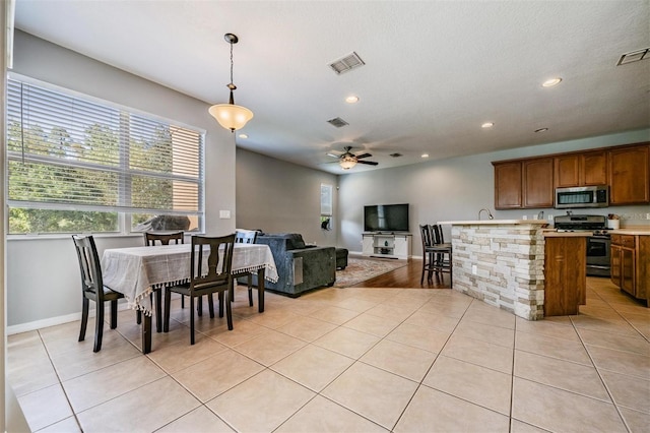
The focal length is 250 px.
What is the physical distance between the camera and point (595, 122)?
14.6 feet

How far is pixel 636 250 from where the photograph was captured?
3.21m

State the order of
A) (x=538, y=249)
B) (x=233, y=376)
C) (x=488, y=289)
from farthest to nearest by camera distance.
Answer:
(x=488, y=289) > (x=538, y=249) > (x=233, y=376)

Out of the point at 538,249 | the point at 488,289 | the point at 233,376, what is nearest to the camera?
the point at 233,376

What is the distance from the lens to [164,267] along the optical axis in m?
2.14

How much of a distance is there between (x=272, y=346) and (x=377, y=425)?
1.11 m

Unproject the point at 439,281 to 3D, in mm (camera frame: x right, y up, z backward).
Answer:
(2066, -1166, -4547)

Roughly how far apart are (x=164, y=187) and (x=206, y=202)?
60 cm

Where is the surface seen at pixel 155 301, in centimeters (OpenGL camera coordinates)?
(-165, -83, -245)

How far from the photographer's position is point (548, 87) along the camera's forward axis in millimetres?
3365

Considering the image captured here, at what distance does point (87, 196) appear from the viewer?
9.43 feet

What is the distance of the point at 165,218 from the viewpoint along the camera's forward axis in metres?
3.53

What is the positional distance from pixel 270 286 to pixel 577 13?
440 cm

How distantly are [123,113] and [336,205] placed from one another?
273 inches

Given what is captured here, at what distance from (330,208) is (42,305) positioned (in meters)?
7.39

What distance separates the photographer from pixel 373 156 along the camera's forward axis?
6801 mm

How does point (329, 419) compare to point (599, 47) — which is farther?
point (599, 47)

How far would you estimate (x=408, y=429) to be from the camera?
127 cm

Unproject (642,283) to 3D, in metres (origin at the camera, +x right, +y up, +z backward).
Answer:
(3.93, -0.82, -3.12)

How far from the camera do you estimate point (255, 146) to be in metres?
6.16

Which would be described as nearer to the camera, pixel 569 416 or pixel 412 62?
pixel 569 416

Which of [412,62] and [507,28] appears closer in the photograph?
[507,28]

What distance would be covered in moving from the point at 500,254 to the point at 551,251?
49 centimetres
